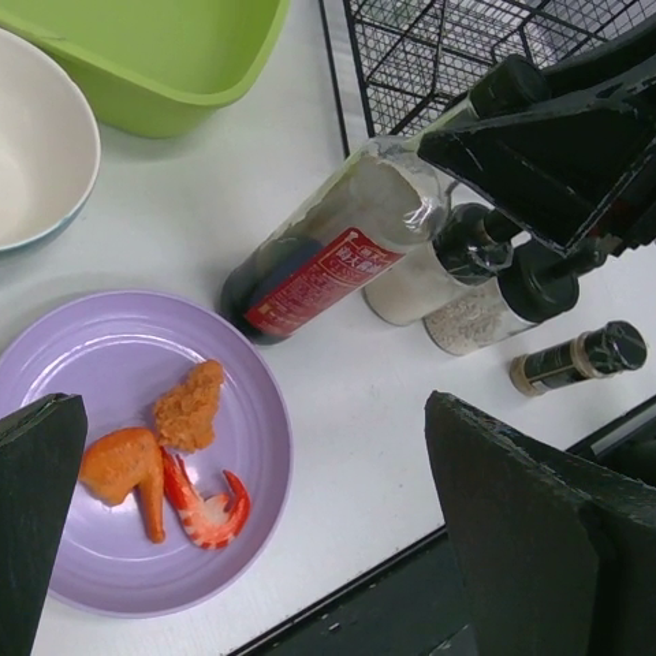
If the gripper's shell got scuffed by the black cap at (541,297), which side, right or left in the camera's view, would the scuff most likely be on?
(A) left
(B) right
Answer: B
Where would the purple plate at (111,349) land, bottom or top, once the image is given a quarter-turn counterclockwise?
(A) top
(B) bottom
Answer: B
